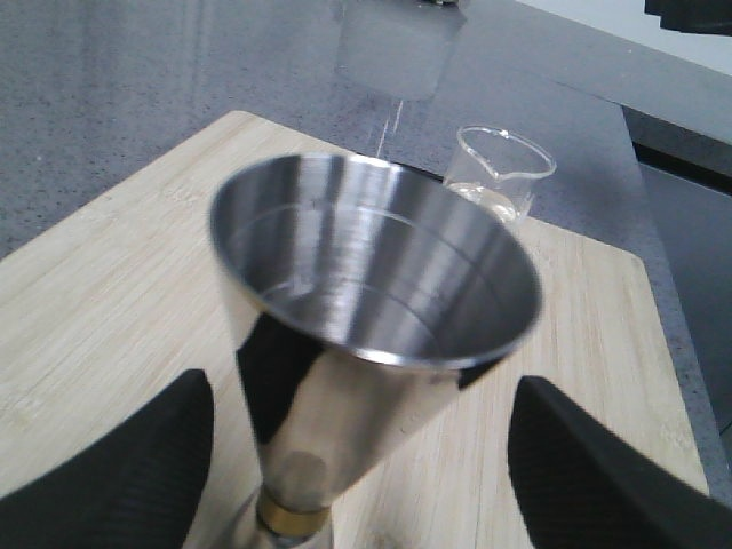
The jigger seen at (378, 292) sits 29 millimetres from the gripper's fingertips.
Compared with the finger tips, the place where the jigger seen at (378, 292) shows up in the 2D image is higher.
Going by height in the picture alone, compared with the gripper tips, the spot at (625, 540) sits lower.
